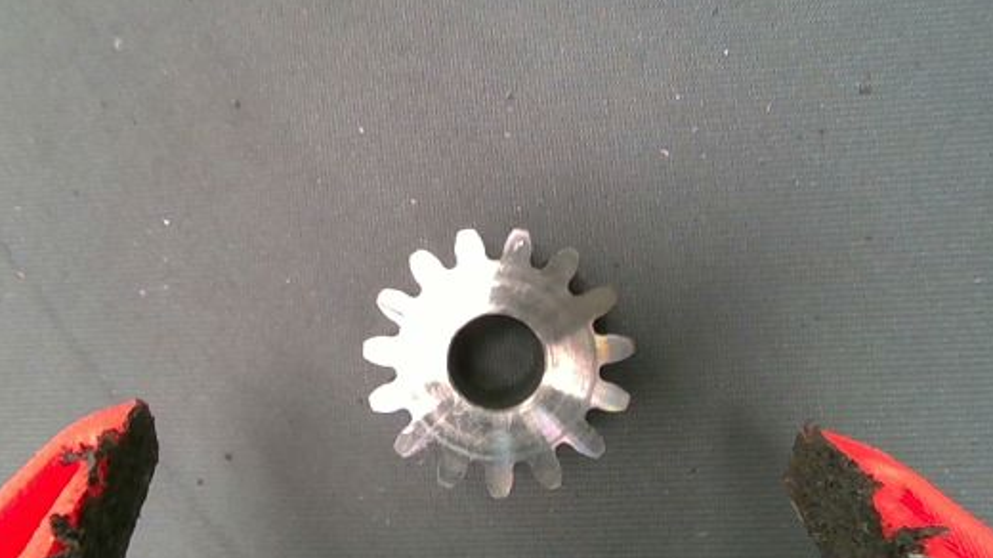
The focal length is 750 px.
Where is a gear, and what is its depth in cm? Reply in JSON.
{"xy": [472, 432], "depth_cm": 11.3}
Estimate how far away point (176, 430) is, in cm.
14.2
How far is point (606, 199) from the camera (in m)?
0.136
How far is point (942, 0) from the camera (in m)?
0.131
